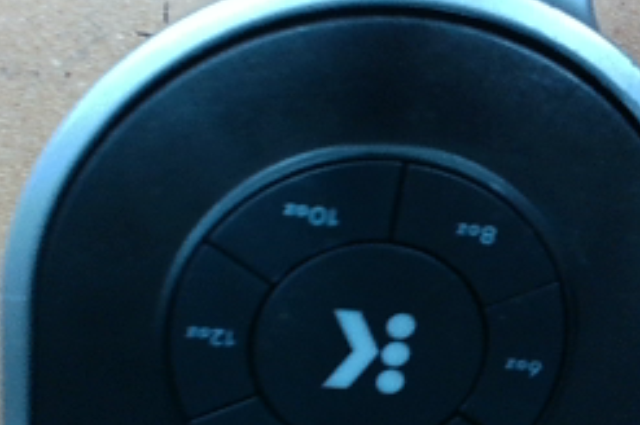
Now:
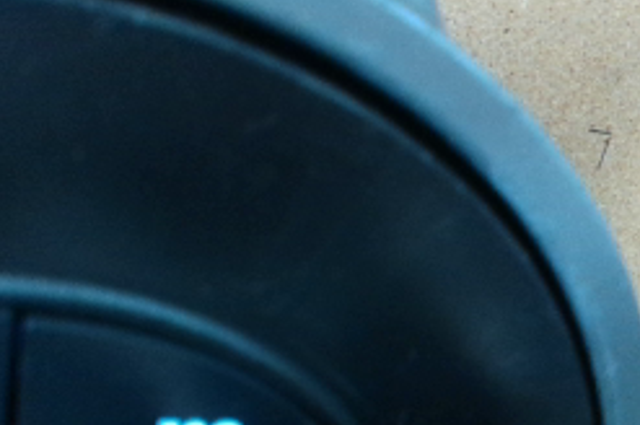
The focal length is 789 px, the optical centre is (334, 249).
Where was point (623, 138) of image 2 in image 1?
out of view
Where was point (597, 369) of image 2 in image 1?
out of view
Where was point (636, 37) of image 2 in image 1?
out of view
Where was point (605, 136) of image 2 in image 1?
out of view
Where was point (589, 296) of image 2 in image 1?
out of view
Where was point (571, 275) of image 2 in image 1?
out of view
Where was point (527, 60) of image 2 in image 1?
out of view
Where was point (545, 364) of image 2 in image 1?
out of view
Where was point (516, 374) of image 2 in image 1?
out of view
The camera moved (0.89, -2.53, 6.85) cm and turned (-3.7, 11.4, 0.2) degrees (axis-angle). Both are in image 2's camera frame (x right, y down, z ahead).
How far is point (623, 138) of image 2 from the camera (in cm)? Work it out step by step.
In image 1: out of view, so can't triangulate
Depth ≈ 42.0 cm
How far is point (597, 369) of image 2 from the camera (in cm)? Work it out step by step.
In image 1: out of view, so can't triangulate
Depth ≈ 6.8 cm
